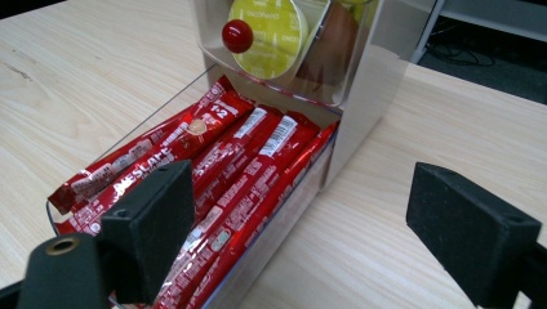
the red ball-shaped knob at (236,30) width estimate: 1.6 cm
the red ball-shaped knob at (236,30) camera distance: 14.8 cm
